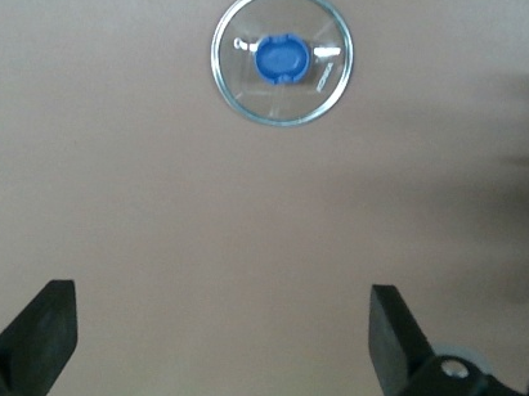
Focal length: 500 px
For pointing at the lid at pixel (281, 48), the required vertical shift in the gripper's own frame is up.
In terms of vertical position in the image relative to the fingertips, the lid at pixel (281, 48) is further up.
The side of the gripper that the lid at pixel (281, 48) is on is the right.
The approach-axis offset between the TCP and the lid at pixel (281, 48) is 40.9 cm.
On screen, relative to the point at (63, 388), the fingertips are higher.
